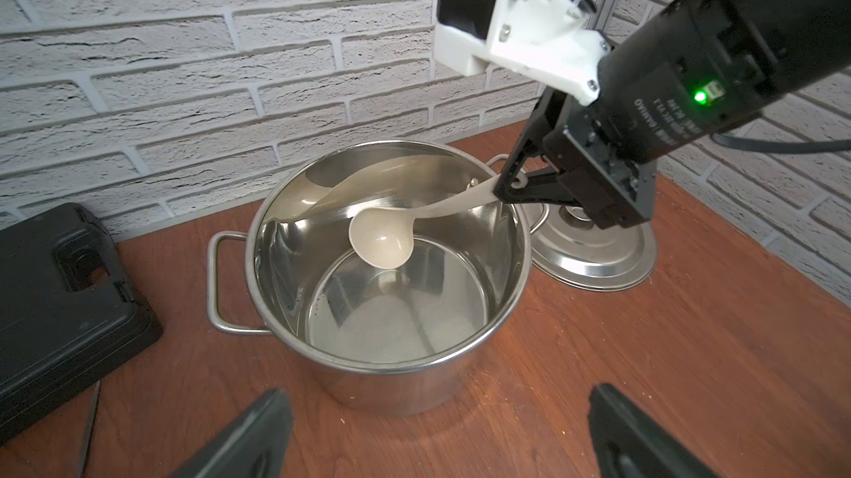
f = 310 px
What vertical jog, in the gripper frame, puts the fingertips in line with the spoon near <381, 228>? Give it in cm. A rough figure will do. down by 10
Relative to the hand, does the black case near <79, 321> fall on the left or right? left
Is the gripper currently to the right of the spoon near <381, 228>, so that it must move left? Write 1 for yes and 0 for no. 1
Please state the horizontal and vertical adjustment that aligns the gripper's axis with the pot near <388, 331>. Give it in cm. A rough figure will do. left by 7 / down by 21
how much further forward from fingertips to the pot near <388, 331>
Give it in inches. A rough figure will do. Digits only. 9
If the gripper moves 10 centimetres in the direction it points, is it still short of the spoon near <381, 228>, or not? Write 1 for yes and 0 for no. 1
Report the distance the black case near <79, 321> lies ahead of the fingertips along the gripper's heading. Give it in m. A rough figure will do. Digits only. 0.18
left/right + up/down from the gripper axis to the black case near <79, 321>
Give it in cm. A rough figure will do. left by 38 / down by 15
